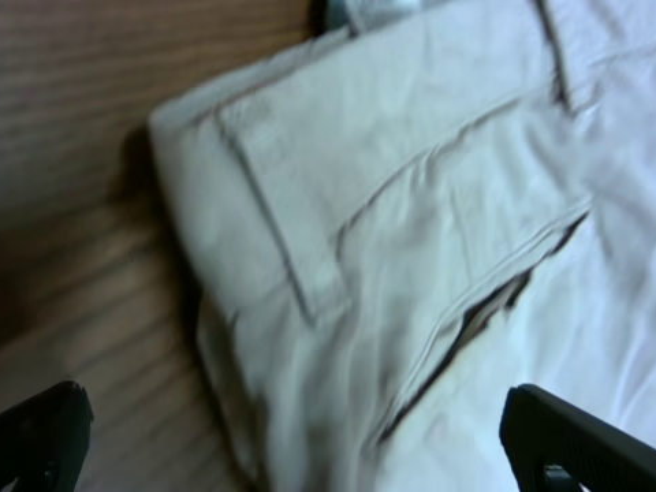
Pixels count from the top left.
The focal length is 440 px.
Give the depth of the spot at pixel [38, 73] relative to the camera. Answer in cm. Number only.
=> 11
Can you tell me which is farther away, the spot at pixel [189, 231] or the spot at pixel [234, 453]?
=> spot at pixel [234, 453]
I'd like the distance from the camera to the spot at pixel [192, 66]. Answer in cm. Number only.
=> 14
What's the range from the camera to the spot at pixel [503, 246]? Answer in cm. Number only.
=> 16
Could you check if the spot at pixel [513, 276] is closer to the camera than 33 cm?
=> Yes.
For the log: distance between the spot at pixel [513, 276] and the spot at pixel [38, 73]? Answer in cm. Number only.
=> 16
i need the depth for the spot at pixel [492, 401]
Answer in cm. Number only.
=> 17
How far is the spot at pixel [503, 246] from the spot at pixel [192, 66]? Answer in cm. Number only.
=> 12
